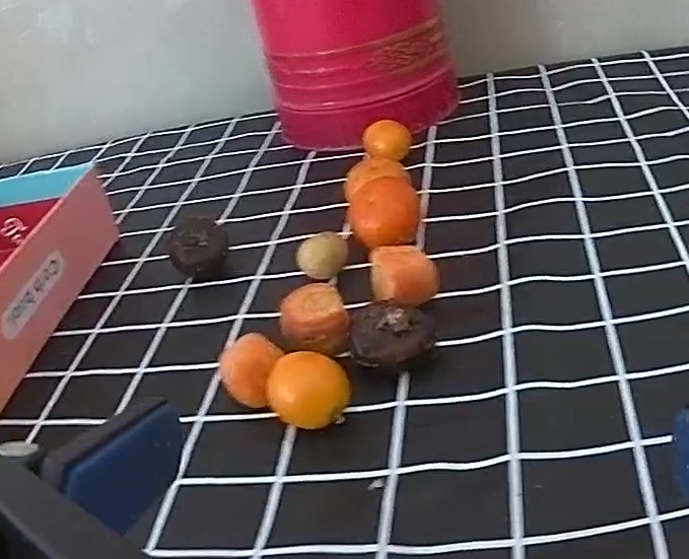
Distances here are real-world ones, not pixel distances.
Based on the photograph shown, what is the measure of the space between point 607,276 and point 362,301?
0.121 m

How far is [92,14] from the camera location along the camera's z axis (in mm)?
676

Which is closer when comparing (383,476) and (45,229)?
(383,476)

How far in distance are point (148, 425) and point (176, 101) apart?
0.634 m

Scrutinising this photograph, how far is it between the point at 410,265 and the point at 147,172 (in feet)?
1.103

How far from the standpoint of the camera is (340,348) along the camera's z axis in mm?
343

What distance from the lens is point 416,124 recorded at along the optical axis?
54.8 centimetres

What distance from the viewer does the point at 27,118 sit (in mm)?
742

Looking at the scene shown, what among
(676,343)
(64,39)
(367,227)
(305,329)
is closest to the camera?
(676,343)

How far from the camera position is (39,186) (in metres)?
0.500

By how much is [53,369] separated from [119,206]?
203 millimetres

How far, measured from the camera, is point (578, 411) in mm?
278

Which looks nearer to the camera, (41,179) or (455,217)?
(455,217)

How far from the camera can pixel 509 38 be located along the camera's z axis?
63.2 centimetres

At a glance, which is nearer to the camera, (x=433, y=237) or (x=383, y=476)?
(x=383, y=476)

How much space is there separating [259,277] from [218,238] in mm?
36

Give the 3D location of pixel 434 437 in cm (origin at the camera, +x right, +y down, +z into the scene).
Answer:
(3.4, 6.1, 28.7)

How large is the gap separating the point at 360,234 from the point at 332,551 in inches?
7.63

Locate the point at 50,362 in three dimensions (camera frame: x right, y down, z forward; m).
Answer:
(-0.164, 0.047, 0.397)

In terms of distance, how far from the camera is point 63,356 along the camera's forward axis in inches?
15.78

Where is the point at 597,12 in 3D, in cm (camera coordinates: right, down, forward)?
(21.9, -23.3, 60.6)

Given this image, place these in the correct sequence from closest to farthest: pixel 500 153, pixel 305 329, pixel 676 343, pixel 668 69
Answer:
pixel 676 343 < pixel 305 329 < pixel 500 153 < pixel 668 69

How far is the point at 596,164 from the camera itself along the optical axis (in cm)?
44.6
